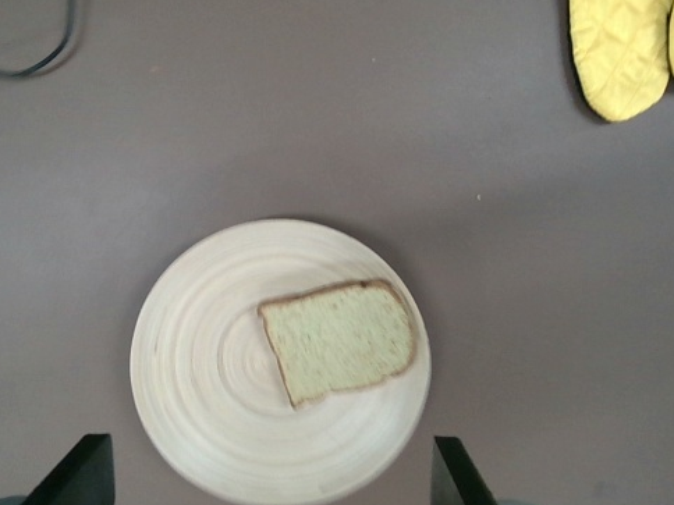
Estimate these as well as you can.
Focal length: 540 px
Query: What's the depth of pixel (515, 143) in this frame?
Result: Approximately 57.9 centimeters
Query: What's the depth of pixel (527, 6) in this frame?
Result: Approximately 56.3 centimeters
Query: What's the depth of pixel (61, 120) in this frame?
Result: Approximately 52.1 centimeters
